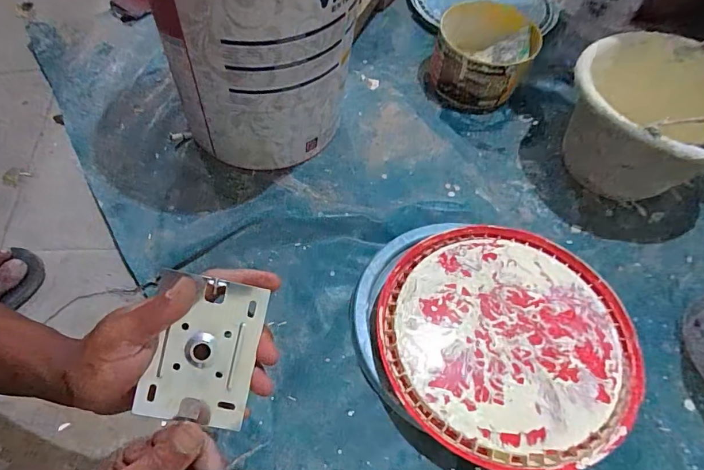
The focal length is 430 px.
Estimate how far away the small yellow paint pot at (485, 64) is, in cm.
79.0
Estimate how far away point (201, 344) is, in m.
0.314
